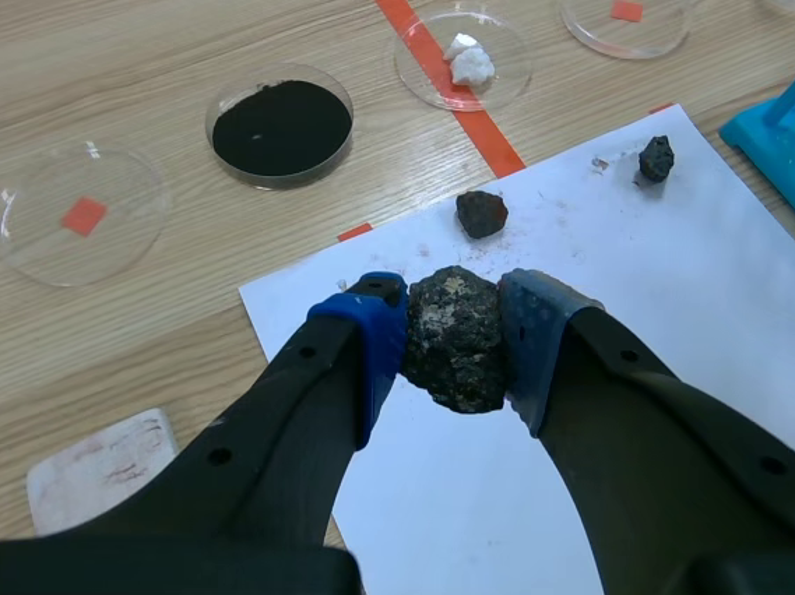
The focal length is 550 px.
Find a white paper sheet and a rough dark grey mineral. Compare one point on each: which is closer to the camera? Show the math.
White paper sheet: pixel (457, 518), depth ≈ 24.2 cm
Rough dark grey mineral: pixel (454, 358), depth ≈ 12.9 cm
Depths: 12.9 < 24.2
Answer: rough dark grey mineral
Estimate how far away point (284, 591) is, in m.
0.05
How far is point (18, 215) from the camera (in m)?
0.30
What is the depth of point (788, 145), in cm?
31.5
